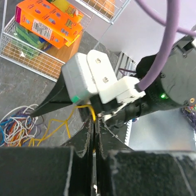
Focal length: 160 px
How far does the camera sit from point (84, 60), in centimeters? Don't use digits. thirteen centimetres
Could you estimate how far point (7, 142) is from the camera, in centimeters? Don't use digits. thirty-two centimetres
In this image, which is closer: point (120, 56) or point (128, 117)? point (128, 117)
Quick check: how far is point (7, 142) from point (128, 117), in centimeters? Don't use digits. twenty-five centimetres
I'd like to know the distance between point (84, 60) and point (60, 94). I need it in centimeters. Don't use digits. ten centimetres
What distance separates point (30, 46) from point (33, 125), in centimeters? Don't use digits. nineteen centimetres
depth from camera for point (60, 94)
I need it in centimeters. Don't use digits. twenty-two centimetres
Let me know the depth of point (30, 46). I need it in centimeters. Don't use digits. thirty-eight centimetres
